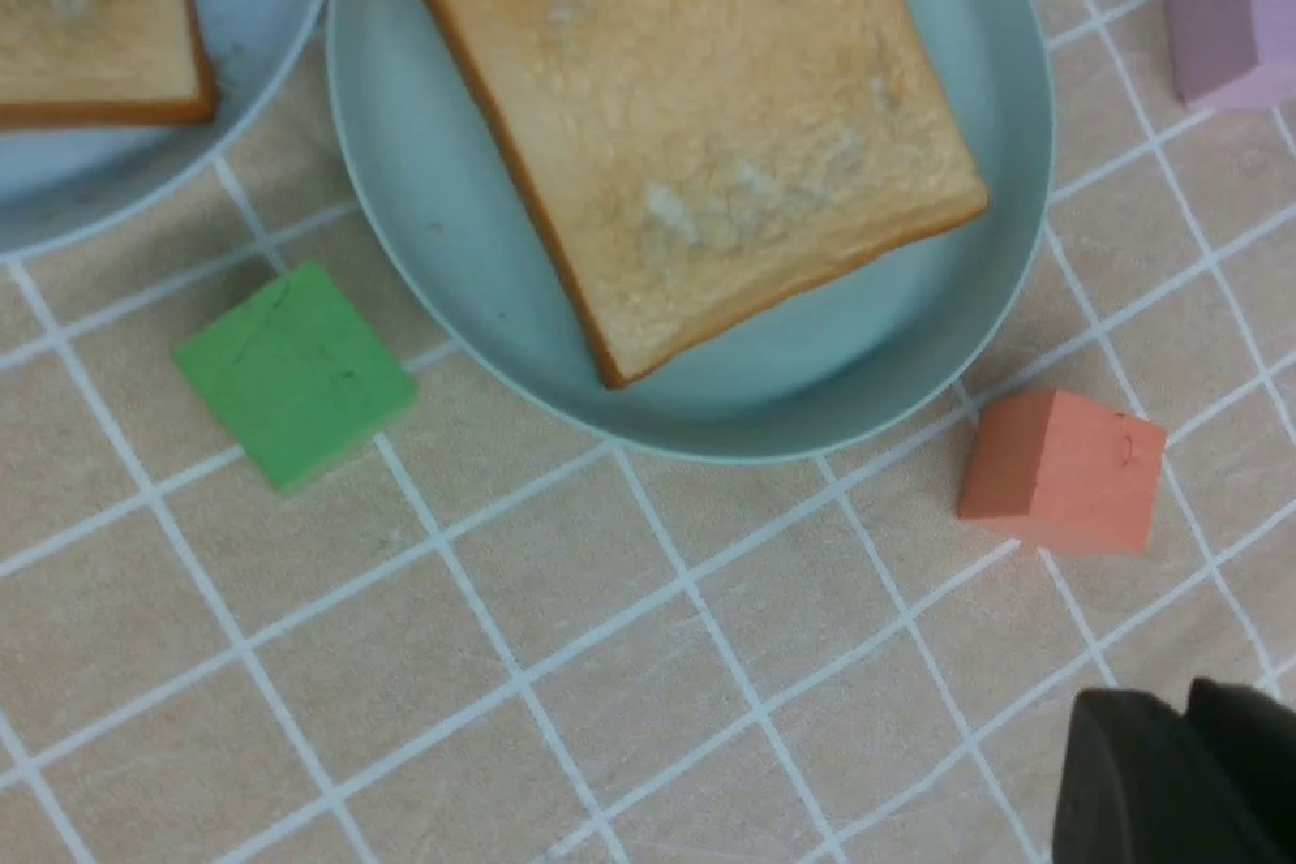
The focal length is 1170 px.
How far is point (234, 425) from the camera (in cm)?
23.9
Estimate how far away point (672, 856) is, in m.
0.29
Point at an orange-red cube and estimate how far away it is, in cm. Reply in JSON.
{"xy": [1064, 464], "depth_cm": 30.0}
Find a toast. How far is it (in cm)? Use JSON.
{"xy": [728, 138], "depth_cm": 29.3}
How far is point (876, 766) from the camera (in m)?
0.31
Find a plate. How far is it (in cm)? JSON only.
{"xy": [780, 392], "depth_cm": 31.1}
